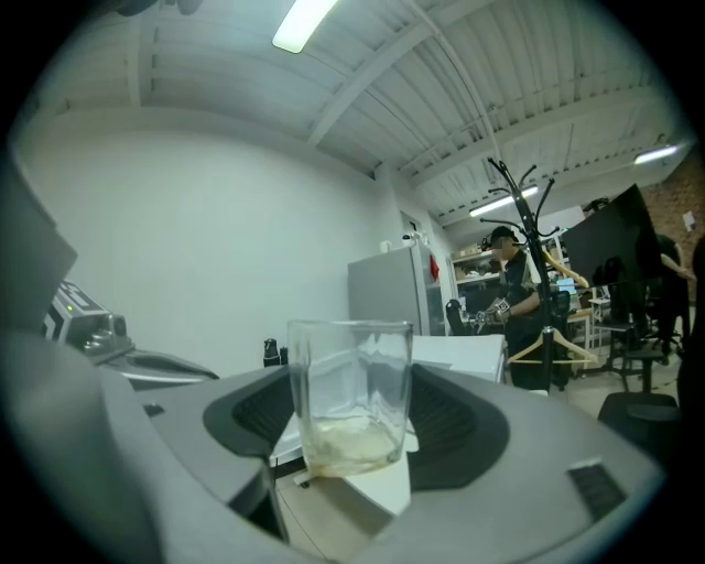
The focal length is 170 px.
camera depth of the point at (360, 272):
111.8 centimeters
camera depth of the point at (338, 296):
120.5 centimeters
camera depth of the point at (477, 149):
133.3 centimeters
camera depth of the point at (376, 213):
170.0 centimeters
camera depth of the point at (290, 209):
108.0 centimeters
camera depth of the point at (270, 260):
94.0 centimeters
